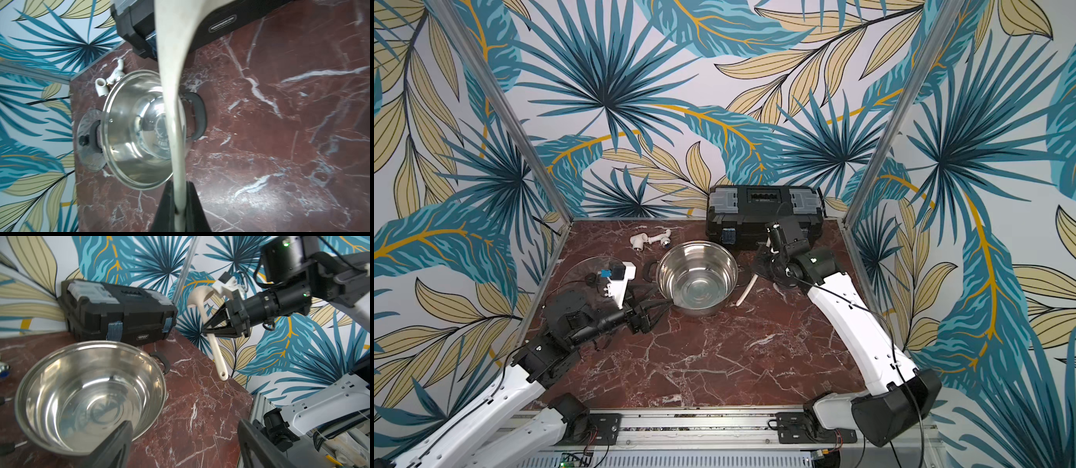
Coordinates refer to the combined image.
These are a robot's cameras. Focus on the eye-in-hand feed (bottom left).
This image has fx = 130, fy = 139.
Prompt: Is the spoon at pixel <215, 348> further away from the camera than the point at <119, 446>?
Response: Yes.

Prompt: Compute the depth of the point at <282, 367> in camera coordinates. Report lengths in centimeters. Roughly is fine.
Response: The depth is 64 cm.

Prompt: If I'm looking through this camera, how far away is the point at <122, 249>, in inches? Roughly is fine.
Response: 20 in or so.

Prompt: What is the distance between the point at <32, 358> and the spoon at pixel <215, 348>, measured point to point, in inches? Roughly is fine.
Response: I'd say 20 in.

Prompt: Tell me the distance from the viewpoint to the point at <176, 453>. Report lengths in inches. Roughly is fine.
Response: I'd estimate 14 in.

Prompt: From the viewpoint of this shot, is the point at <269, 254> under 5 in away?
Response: No.

